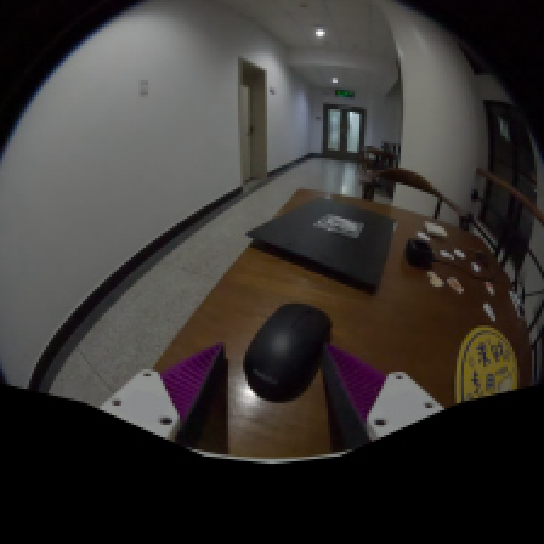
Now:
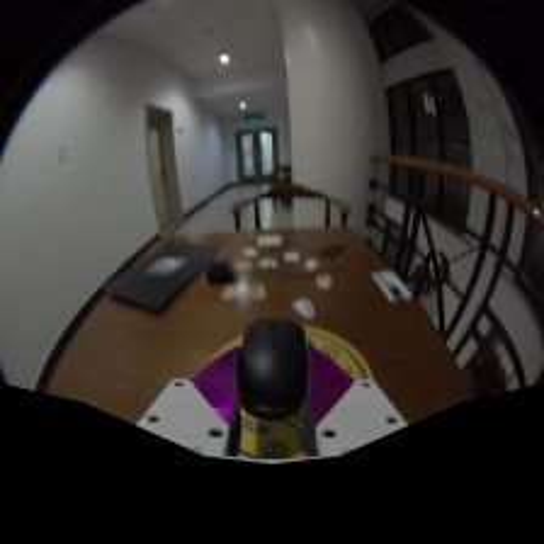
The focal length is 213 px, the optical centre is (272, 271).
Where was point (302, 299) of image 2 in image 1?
[487, 305]
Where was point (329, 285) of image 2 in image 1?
[494, 295]
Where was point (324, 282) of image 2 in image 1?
[491, 291]
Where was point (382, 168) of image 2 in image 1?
[481, 182]
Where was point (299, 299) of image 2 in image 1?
[486, 304]
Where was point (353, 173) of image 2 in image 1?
[460, 179]
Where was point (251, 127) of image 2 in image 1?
[340, 103]
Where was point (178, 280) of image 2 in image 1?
[375, 249]
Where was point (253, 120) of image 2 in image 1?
[343, 97]
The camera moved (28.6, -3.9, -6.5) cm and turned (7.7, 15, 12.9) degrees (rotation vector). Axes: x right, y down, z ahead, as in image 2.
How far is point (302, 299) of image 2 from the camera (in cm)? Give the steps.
Match in image 1: (487, 305)
Lens distortion: too large to triangulate
Depth: about 38.7 cm
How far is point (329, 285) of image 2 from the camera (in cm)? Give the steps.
Match in image 1: (494, 295)
Lens distortion: too large to triangulate
Depth: about 42.2 cm
